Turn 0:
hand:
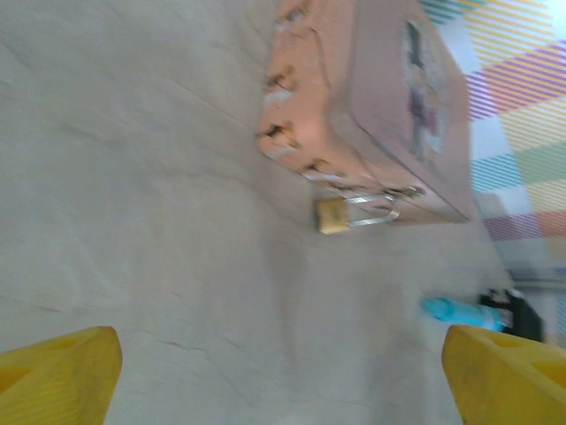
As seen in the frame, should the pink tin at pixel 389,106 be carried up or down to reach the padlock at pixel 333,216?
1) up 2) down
2) down
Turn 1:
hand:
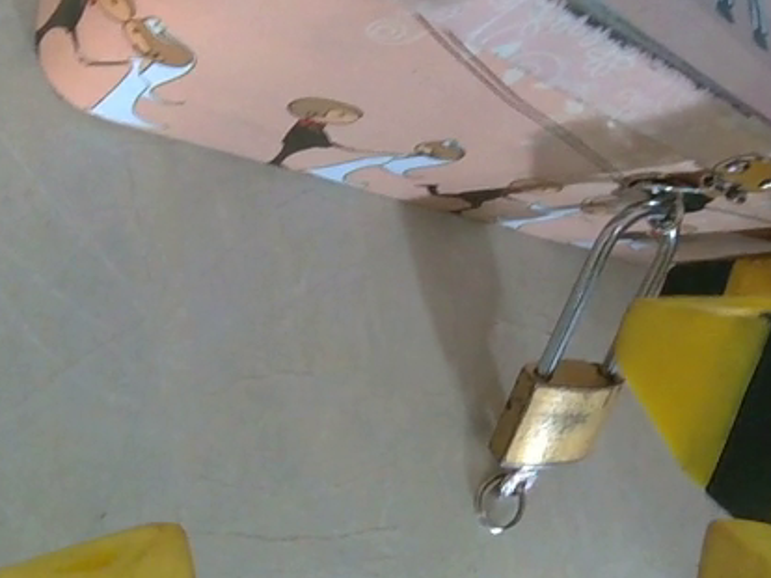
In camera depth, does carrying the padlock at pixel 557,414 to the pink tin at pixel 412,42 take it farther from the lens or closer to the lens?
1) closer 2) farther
1) closer
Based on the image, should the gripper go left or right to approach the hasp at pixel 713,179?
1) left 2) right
2) right
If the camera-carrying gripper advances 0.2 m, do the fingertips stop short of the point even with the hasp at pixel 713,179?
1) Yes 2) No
2) No
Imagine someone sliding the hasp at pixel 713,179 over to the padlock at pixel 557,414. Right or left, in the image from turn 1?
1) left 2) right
1) left
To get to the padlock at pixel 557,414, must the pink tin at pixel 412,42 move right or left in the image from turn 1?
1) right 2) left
1) right
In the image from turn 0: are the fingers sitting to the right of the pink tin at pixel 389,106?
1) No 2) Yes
1) No
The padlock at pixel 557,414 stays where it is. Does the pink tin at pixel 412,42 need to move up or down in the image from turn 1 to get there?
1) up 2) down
2) down
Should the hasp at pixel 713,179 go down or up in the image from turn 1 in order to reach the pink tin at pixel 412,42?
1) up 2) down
1) up
